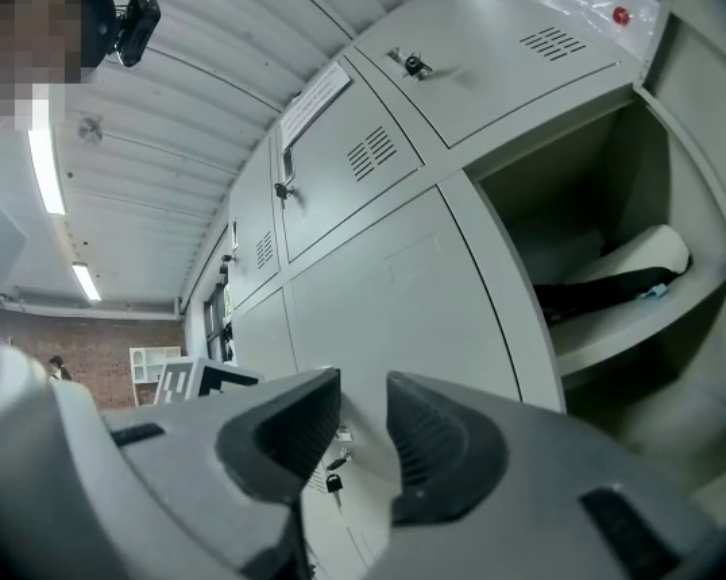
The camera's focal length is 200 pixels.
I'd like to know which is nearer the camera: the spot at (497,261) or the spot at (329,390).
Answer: The spot at (329,390).
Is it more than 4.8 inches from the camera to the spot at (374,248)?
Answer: Yes.
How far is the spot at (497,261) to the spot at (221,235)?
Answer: 99.1 inches.
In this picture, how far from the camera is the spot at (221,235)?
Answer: 76.9 inches.
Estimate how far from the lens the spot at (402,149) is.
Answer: 8.3 inches.
